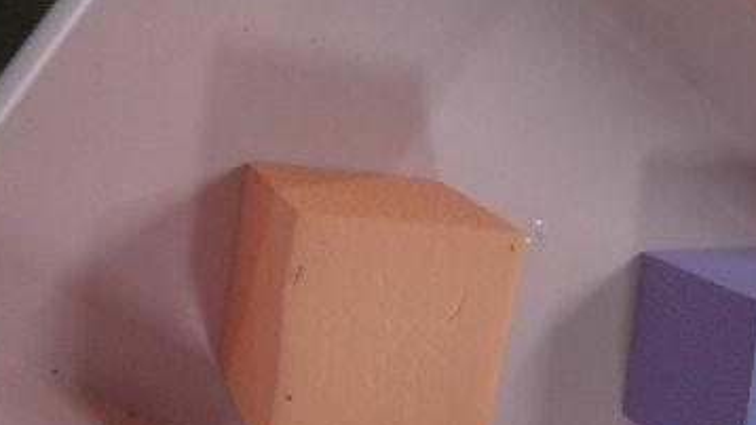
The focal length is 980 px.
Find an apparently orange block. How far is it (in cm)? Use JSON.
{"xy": [372, 299], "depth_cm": 23.9}
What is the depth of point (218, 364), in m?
0.29
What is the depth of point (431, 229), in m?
0.24
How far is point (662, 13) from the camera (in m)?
0.33
